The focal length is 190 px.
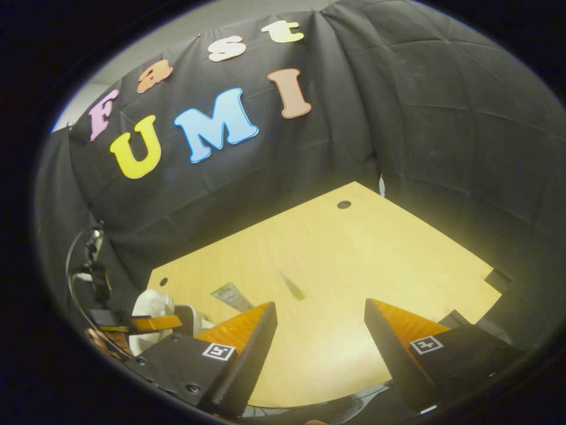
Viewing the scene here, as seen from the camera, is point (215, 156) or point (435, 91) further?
point (215, 156)

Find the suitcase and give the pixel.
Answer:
(152, 306)

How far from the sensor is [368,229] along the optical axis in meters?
0.515

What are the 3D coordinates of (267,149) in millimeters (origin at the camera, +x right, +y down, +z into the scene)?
(-86, -360, 919)

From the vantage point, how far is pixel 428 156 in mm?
561

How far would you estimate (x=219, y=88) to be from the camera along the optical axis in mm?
787

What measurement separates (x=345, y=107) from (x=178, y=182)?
0.982 m

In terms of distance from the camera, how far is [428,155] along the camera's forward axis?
0.561m

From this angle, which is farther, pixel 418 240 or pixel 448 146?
pixel 448 146

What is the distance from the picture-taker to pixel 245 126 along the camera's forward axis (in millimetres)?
875

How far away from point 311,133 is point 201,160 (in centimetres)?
59.3

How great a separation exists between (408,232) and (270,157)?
2.457 feet

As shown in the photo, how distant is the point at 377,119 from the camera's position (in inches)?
29.09

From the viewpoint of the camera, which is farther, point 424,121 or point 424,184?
point 424,184

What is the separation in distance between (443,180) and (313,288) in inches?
26.07

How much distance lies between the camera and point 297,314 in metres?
0.369

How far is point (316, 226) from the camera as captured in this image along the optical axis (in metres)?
0.622

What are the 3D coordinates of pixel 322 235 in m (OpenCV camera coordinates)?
(0.122, 0.080, 0.574)
